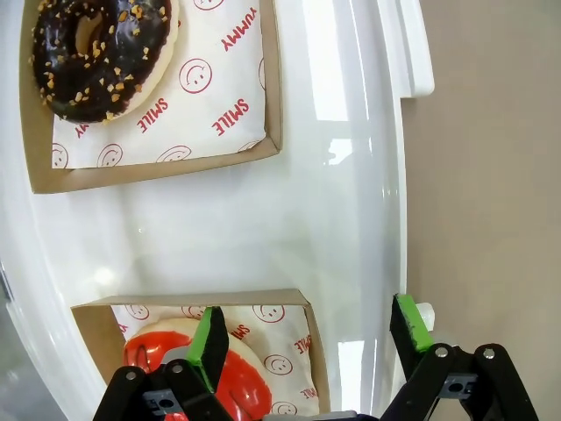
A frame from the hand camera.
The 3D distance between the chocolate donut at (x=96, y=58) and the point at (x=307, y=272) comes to 5.8 inches.
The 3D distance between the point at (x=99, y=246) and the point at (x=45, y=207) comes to 2.1 inches.
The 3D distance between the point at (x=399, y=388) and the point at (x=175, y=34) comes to 8.8 inches.
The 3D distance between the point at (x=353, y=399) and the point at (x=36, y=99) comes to 10.6 inches.
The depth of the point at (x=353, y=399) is 7.2 inches.
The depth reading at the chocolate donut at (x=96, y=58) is 4.5 inches.
